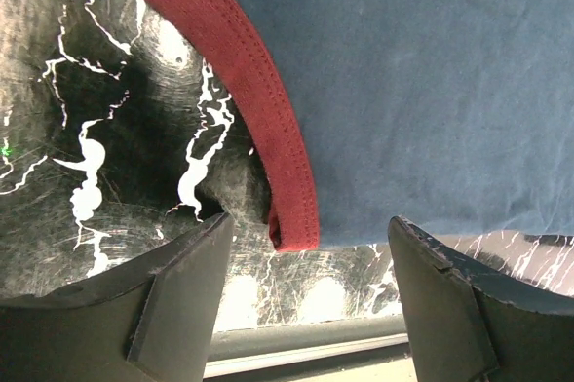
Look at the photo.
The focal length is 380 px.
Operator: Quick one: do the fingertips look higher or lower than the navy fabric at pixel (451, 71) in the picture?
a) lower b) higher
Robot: a
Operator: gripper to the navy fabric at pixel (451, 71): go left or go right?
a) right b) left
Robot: a
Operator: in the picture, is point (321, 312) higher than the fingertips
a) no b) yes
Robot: a
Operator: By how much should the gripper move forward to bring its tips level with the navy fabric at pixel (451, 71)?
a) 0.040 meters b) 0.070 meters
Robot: b
